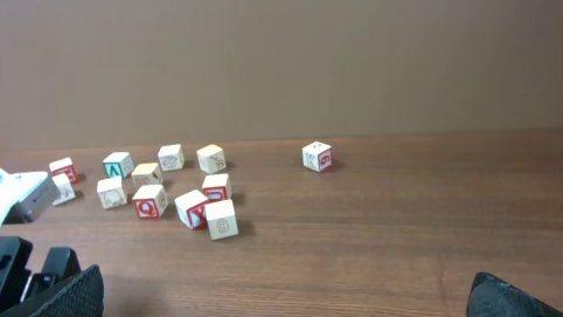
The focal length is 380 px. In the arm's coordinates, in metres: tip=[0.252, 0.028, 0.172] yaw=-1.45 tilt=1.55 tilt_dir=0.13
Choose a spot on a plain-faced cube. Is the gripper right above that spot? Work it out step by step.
Plain-faced cube: pixel (317, 152)
Where the gripper would land: below the image
Error right in the image: about 0.022 m
Error up in the image: about 0.400 m
Image right, in the arm's axes = (cos(yaw), sin(yaw)) = (cos(-1.45), sin(-1.45)) = (0.121, -0.993)
Image up, in the arm's axes = (-sin(yaw), cos(yaw)) = (0.993, 0.121)
Move = error right * image right + error up * image up = 0.022 * (0.121, -0.993) + 0.400 * (0.993, 0.121) = (0.400, 0.027) m
Target = tip + move = (0.252, 0.028) + (0.400, 0.027) = (0.652, 0.055) m
Distance to move = sqrt(0.400^2 + 0.027^2) = 0.401 m
Lined up (within 0.02 m)? 0.401 >= 0.02, so no
